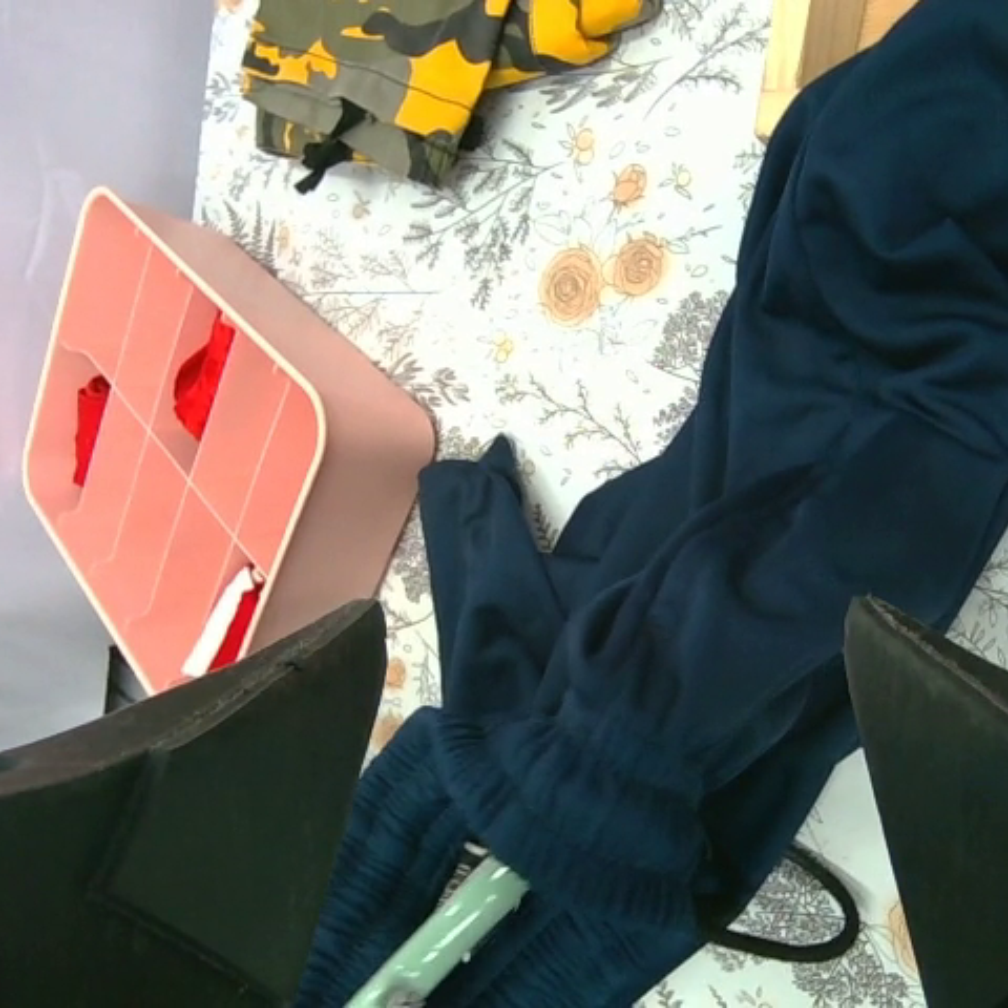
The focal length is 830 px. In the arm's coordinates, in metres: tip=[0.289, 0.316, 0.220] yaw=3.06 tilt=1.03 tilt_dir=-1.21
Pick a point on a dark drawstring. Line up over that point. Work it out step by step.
Dark drawstring: at (330, 152)
Going straight down, the gripper lands at: (864, 579)
Error right in the image ≈ -0.304 m
Error up in the image ≈ 0.222 m
Image right, in the arm's axes = (cos(yaw), sin(yaw)) = (cos(3.06), sin(3.06)) = (-0.997, 0.082)
Image up, in the arm's axes = (-sin(yaw), cos(yaw)) = (-0.082, -0.997)
Move = error right × image right + error up × image up = -0.304 × (-0.997, 0.082) + 0.222 × (-0.082, -0.997) = (0.285, -0.246) m
Target = tip + move = (0.289, 0.316) + (0.285, -0.246) = (0.574, 0.070) m
Length of the move = √(0.285² + (-0.246)²) = 0.376 m
Lined up before moving (within 0.02 m)? 0.376 ≥ 0.02, so no
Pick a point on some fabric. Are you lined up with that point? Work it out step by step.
Fabric: at (418, 64)
Going straight down, the gripper lands at: (864, 579)
Error right in the image ≈ -0.242 m
Error up in the image ≈ 0.254 m
Image right, in the arm's axes = (cos(yaw), sin(yaw)) = (cos(3.06), sin(3.06)) = (-0.997, 0.082)
Image up, in the arm's axes = (-sin(yaw), cos(yaw)) = (-0.082, -0.997)
Move = error right × image right + error up × image up = -0.242 × (-0.997, 0.082) + 0.254 × (-0.082, -0.997) = (0.220, -0.273) m
Target = tip + move = (0.289, 0.316) + (0.220, -0.273) = (0.509, 0.043) m
Length of the move = √(0.220² + (-0.273)²) = 0.351 m
Lined up (within 0.02 m)? 0.351 ≥ 0.02, so no
